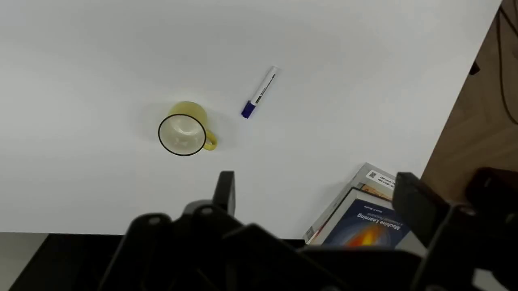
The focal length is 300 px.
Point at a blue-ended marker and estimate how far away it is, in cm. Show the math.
Location: (252, 103)
Opposite edges: (243, 116), (276, 67)
Apparent size = sqrt((276 - 243)^2 + (116 - 67)^2) = 59 px
True size ≈ 13.1 cm
Distance = focal length * true size / apparent size = 300 * 13.1 / 59 = 66.6 cm
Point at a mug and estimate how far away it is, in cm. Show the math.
Location: (184, 132)
Opposite edges: (174, 105), (193, 154)
Apparent size = sqrt((193 - 174)^2 + (154 - 105)^2) = 53 px
True size ≈ 11.1 cm
Distance = focal length * true size / apparent size = 300 * 11.1 / 53 = 62.8 cm
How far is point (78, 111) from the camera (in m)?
0.650
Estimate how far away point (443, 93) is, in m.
0.695
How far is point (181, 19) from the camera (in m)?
0.572
